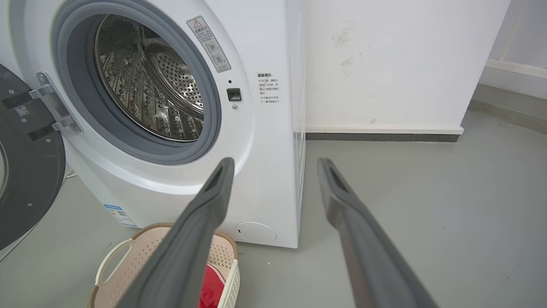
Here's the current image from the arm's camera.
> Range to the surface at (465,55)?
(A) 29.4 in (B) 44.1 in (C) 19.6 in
(A)
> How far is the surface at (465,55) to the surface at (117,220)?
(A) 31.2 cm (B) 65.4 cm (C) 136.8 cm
(C)
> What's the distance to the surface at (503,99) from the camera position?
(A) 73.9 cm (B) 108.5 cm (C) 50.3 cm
(B)
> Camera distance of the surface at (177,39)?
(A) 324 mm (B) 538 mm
(A)
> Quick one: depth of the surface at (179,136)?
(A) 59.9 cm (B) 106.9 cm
(A)
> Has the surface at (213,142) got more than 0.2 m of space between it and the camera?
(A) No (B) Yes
(B)
